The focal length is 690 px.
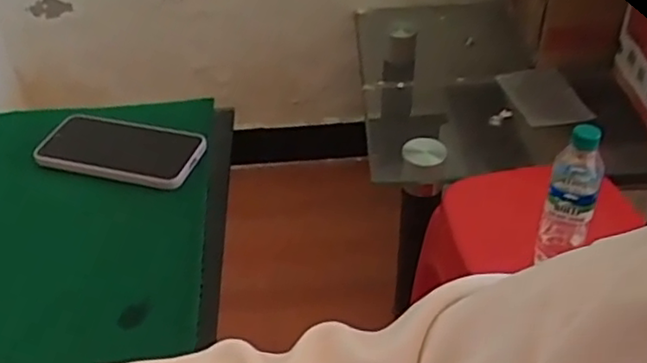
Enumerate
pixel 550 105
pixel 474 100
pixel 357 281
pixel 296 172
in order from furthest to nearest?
pixel 296 172 > pixel 357 281 > pixel 474 100 > pixel 550 105

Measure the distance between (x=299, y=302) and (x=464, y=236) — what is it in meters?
0.54

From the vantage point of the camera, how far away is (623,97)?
50.78 inches

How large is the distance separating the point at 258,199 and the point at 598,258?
1.44 metres

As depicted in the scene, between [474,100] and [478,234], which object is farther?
[474,100]

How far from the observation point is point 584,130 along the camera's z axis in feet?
2.65

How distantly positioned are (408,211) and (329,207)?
0.57m

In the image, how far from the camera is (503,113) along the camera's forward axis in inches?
48.03

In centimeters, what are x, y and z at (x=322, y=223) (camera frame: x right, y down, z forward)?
(-0.3, 10.4, 171.4)

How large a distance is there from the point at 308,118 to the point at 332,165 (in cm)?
14.0

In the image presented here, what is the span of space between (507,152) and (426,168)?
0.35 m

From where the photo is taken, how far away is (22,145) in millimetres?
684

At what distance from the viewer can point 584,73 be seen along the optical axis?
125.5 cm

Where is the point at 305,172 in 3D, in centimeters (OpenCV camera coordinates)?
(-4.6, -2.3, 177.2)

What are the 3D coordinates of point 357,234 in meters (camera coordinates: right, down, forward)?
(0.084, 0.130, 1.688)

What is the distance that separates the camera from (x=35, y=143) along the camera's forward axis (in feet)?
2.24

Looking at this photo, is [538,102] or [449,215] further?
[538,102]

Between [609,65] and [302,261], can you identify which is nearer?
[609,65]

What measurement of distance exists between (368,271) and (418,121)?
16.54 inches

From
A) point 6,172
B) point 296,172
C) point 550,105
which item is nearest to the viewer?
point 6,172

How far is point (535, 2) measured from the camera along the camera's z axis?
1.25m

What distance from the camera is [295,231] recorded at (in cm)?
169.4

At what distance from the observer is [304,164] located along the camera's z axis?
69.76 inches
